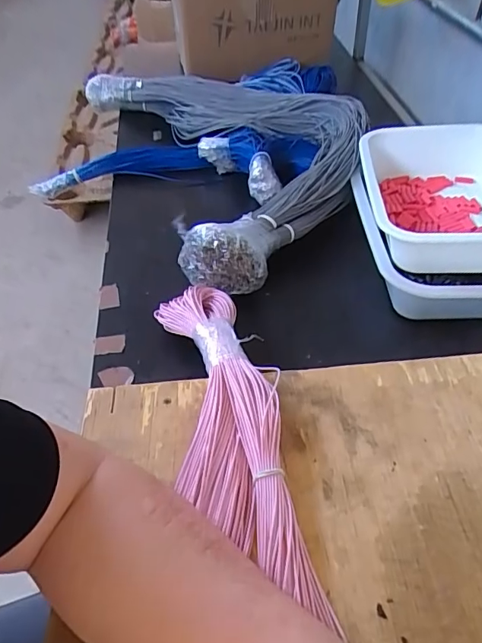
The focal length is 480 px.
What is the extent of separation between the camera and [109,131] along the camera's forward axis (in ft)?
6.458

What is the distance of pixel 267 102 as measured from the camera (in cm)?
89.7

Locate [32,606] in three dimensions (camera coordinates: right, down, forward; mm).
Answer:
(-203, 277, 466)

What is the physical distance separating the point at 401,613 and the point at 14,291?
5.364 ft

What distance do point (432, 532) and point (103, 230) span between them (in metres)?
1.501

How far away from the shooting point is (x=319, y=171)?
70.3 cm

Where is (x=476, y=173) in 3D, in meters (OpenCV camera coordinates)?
(0.355, -0.223, 0.723)

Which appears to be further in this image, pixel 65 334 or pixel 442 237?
pixel 65 334

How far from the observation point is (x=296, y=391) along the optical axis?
0.482m

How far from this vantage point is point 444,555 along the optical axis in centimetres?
37.6

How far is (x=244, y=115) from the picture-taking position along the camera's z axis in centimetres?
89.5

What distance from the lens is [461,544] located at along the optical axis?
1.248 feet

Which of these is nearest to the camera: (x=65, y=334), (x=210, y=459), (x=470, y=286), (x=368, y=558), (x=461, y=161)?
(x=368, y=558)

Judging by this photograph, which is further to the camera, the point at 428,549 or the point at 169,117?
the point at 169,117

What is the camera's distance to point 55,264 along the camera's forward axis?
5.467ft

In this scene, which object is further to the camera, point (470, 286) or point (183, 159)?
point (183, 159)

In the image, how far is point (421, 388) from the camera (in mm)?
481

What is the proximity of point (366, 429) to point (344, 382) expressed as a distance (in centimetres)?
5.7

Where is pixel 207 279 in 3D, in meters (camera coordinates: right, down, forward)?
(-0.043, -0.055, 0.620)

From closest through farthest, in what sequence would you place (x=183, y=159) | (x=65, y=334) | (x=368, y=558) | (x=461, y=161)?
(x=368, y=558), (x=461, y=161), (x=183, y=159), (x=65, y=334)

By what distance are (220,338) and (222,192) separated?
429mm

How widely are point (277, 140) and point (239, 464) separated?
59.4 centimetres

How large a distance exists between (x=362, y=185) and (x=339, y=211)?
5.0 centimetres
